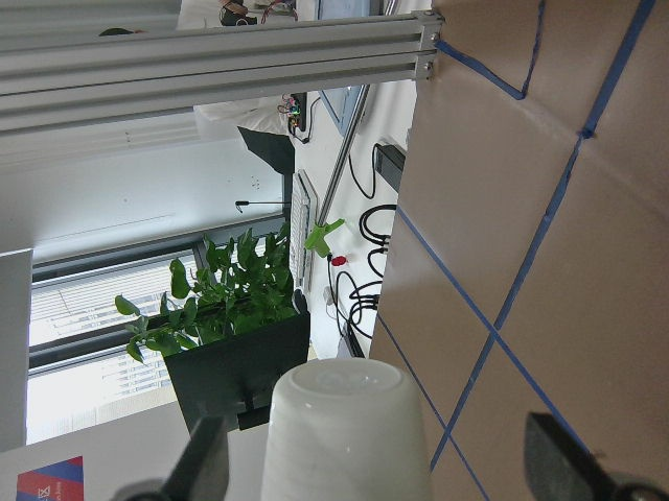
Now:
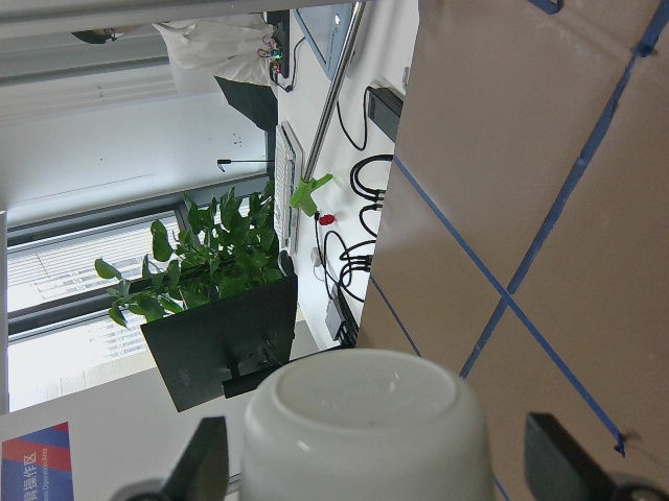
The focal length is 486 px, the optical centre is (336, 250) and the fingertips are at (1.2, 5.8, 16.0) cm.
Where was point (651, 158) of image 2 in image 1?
[598, 218]
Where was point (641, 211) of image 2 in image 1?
[594, 260]
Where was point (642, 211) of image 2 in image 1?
[594, 260]
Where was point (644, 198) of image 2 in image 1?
[595, 250]
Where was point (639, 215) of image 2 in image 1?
[592, 263]
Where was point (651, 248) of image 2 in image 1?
[604, 291]
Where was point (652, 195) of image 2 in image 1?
[601, 248]
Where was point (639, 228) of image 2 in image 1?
[593, 274]
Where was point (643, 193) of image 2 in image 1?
[594, 246]
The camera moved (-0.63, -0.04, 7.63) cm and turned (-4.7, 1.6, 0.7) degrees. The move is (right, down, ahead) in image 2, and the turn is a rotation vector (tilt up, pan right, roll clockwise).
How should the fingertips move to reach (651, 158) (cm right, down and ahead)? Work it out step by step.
In image 1: (598, 218)
Lens distortion: small
Corrected for the turn = (598, 218) rotated by (4.7, -1.6, -0.7) degrees = (582, 175)
Parallax in x = 582 - 651 = -69 px
Pixels from centre = 582 - 336 = 246 px
Depth = (focal length * move right - pixels from centre * move ahead) / parallax = (486 * (-0.63) - 246 * 7.63) / (-69) = (-306.18 - 1876.98) / (-69) = -2183.16 / (-69) = 31.6 cm
Right of the camera = (x - centre x) * depth / focal length = (651 - 336) * 31.6 / 486 = 20.5 cm
Down from the camera = (y - centre y) * depth / focal length = (158 - 250) * 31.6 / 486 = -6.0 cm
From the fingertips = (right, down, depth) - fingertips = (20.5, -6.0, 31.6) - (1.2, 5.8, 16.0) = (19.3, -11.8, 15.6) cm
Would closing now pinch that exact spot? no
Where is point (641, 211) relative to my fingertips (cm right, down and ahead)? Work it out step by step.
In image 1: (594, 260)
Lens distortion: small
Corrected for the turn = (594, 260) rotated by (4.7, -1.6, -0.7) degrees = (577, 217)
Parallax in x = 577 - 641 = -64 px
Pixels from centre = 577 - 336 = 241 px
Depth = (focal length * move right - pixels from centre * move ahead) / parallax = (486 * (-0.63) - 241 * 7.63) / (-64) = (-306.18 - 1838.83) / (-64) = -2145.01 / (-64) = 33.5 cm
Right of the camera = (x - centre x) * depth / focal length = (641 - 336) * 33.5 / 486 = 21.0 cm
Down from the camera = (y - centre y) * depth / focal length = (211 - 250) * 33.5 / 486 = -2.7 cm
From the fingertips = (right, down, depth) - fingertips = (21.0, -2.7, 33.5) - (1.2, 5.8, 16.0) = (19.8, -8.5, 17.5) cm
Would closing now pinch that exact spot? no
